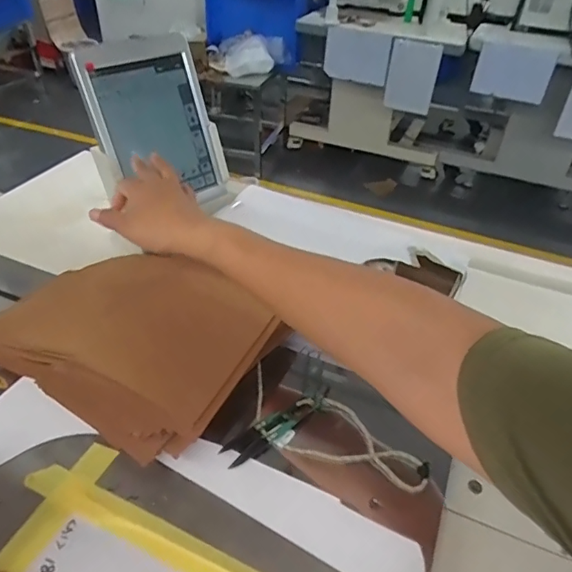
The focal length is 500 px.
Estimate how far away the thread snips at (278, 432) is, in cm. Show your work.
Endpoints: (219, 452), (328, 391)
Actual size ≈ 11.0 cm
Size in pixels = √((328 − 219)² + (452 − 391)²) = 125 px
Distance = focal length × actual size / size in pixels = 500 × 11.0 / 125 = 44.0 cm
